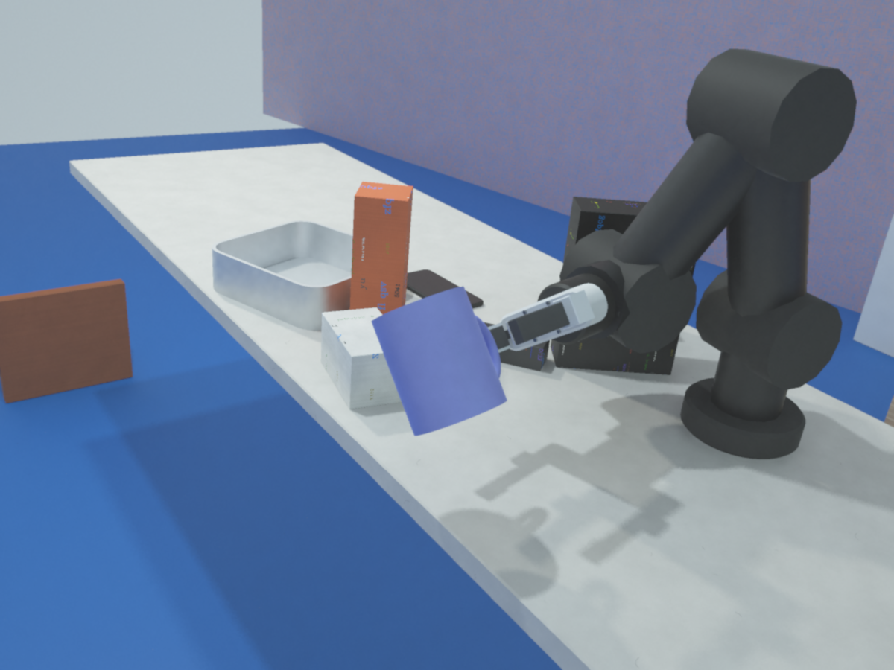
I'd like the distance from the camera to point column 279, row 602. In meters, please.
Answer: Approximately 1.80m.
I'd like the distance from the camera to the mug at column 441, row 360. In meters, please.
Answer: Approximately 0.73m.
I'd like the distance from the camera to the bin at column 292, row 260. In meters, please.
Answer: Approximately 1.42m.
